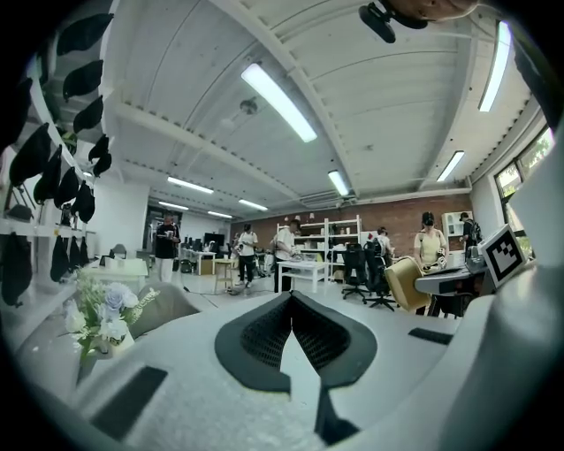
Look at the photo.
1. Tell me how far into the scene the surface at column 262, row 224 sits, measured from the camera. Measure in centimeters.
573.2 centimeters.
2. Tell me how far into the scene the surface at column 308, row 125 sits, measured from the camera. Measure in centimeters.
137.7 centimeters.
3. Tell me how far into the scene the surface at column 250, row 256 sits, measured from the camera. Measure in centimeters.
328.1 centimeters.
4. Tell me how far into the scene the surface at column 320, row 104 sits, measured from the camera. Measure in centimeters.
123.4 centimeters.
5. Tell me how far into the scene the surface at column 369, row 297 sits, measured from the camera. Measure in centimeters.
223.4 centimeters.
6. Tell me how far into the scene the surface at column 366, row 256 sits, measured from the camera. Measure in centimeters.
203.5 centimeters.
